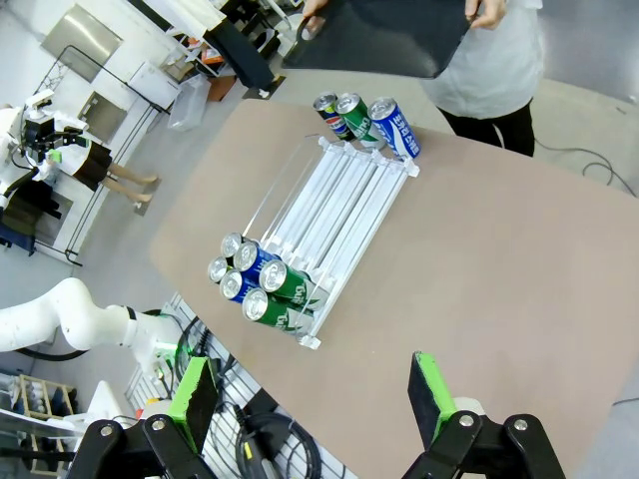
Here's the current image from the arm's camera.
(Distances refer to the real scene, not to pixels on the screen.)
Let me check the distance from pixel (127,53) to pixel (378,91). Answer: 319 centimeters.
Let me check the distance from pixel (194,407) to pixel (281,94). Answer: 283 centimeters.
Let me check the distance from pixel (155,103) to pixel (219,369). Answer: 372 centimeters.
Estimate depth: pixel (378,91). Answer: 206 centimeters.
Report the depth value at pixel (39,306). Answer: 72 centimeters.
Please tell me the depth of pixel (127,53) as seen from the camera. Answer: 336 centimeters.
